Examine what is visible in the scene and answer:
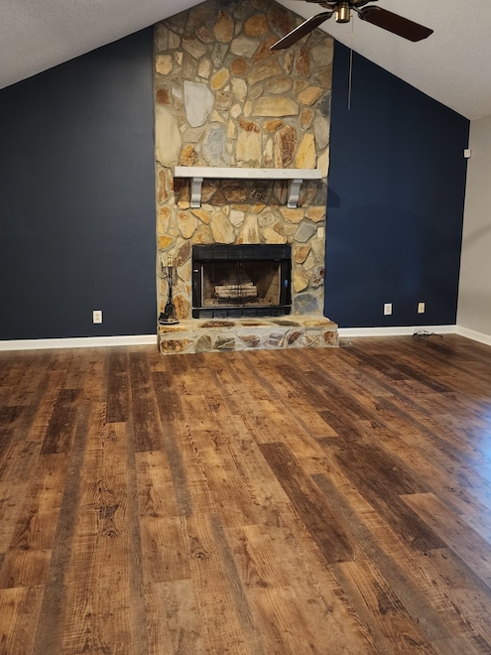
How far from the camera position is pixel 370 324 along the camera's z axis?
5.63 metres

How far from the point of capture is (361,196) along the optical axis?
537 cm

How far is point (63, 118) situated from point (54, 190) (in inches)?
25.2

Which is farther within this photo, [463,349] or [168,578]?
[463,349]

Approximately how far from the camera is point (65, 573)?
1929mm

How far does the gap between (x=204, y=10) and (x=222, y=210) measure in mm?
1807

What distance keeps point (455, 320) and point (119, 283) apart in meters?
3.57

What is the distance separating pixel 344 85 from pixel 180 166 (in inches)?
71.0

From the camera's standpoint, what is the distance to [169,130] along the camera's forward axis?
483 centimetres

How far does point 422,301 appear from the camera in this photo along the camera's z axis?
5722 mm

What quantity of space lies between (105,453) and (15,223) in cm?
274

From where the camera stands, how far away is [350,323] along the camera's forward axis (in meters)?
5.59

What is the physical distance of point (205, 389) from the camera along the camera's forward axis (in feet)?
12.9

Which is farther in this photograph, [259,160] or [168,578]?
[259,160]

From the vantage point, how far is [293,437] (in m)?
3.15

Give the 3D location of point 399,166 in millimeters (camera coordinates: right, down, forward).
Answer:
(1548, -1631, 5393)

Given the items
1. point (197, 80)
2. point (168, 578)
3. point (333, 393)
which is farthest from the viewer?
point (197, 80)

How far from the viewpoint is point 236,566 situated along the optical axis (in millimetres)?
2015

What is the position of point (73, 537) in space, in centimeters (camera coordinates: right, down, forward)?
(-68, 83, 214)

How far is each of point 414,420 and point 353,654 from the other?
1.99 m

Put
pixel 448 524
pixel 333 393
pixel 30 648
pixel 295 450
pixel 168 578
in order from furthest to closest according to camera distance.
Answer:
pixel 333 393, pixel 295 450, pixel 448 524, pixel 168 578, pixel 30 648

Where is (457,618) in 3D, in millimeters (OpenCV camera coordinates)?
(676, 928, 1794)

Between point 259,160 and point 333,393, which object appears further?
point 259,160
